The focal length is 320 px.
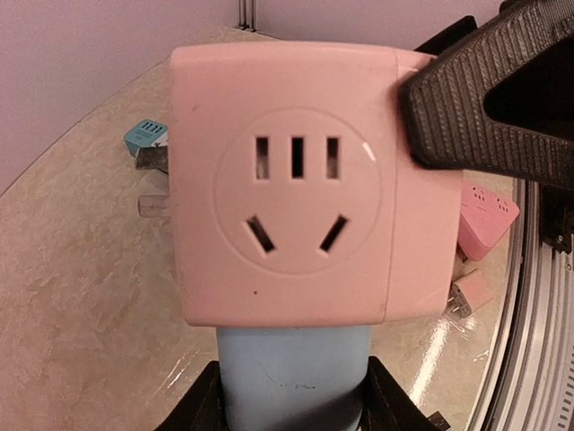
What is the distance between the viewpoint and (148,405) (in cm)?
24.7

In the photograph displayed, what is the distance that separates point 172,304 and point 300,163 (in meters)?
0.296

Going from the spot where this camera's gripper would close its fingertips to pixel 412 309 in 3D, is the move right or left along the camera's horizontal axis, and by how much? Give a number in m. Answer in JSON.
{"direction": "right", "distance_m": 0.026}

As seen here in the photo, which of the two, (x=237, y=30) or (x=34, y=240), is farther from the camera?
(x=237, y=30)

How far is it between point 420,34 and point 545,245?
0.465m

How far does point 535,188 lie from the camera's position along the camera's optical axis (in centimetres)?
43.7

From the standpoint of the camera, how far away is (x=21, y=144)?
37.4 cm

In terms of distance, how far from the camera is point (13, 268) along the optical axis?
306 millimetres

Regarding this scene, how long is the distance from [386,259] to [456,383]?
314 millimetres

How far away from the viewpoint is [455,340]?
29.7cm

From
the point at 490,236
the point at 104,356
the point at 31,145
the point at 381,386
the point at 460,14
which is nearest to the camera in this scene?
the point at 381,386

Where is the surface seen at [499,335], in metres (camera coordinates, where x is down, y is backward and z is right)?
(0.141, -0.301, 0.251)

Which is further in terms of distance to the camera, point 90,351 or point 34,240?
point 34,240

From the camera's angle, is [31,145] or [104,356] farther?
[31,145]

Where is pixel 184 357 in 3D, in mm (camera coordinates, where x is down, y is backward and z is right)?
(138, -278, -101)

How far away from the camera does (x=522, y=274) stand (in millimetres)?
348

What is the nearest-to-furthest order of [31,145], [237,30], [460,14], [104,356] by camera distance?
[104,356]
[31,145]
[460,14]
[237,30]

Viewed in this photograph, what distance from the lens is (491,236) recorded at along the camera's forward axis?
1.049 feet

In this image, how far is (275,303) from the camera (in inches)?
2.45

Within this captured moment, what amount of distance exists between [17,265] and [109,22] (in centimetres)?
41.4

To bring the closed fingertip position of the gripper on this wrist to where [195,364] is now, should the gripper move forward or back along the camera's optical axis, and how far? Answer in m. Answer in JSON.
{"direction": "forward", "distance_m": 0.182}

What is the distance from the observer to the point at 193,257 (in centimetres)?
6.0

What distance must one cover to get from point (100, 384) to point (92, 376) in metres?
0.012

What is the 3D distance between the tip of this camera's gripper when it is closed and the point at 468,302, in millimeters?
282

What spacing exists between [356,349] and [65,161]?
512mm

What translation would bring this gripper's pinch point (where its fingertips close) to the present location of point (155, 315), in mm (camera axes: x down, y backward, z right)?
(52, -205, -138)

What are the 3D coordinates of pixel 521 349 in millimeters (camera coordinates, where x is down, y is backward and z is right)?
(161, -287, 283)
